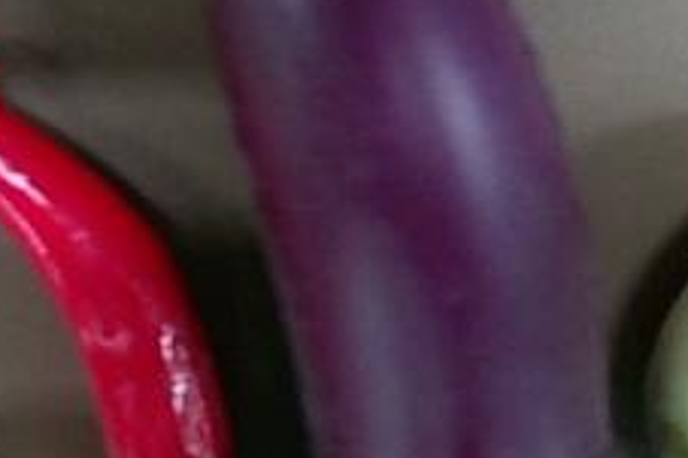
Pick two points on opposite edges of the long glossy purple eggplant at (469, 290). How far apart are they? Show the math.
Real span ≈ 4.0 cm
Endpoints: (283, 320), (591, 271)
Span in the image = √((591 − 283)² + (320 − 271)²) = 312 px
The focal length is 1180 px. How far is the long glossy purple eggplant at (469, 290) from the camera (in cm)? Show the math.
Distance from the camera = focal length × real span ÷ span in the image = 1180 × 4.0 ÷ 312 = 15.1 cm
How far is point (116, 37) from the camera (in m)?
0.160
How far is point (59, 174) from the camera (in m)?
0.154
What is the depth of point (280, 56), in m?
0.135
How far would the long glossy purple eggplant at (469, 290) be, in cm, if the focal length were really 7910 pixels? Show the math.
Distance from the camera = focal length × real span ÷ span in the image = 7910 × 4.0 ÷ 312 = 101.4 cm
